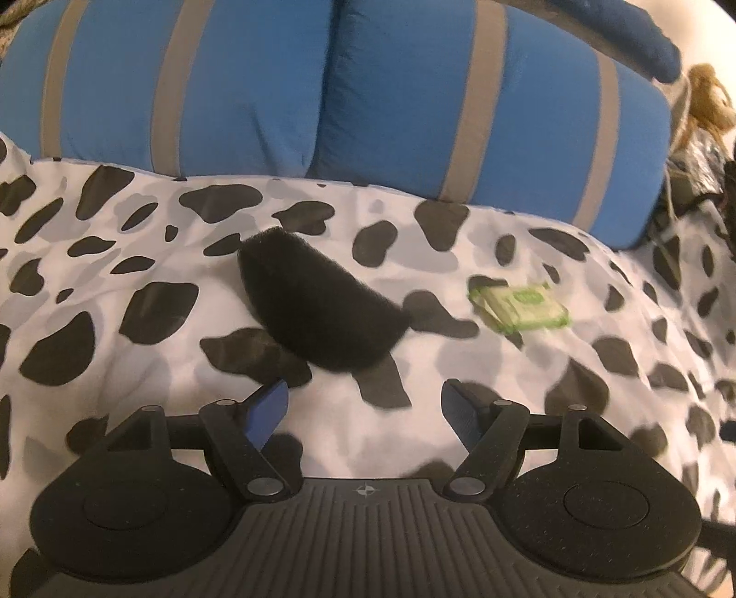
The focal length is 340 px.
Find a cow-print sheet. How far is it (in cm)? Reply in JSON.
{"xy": [137, 221], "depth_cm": 33.3}
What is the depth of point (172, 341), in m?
0.217
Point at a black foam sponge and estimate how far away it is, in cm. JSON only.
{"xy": [321, 303], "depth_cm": 21.1}
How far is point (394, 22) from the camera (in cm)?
31.1
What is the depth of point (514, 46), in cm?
31.9
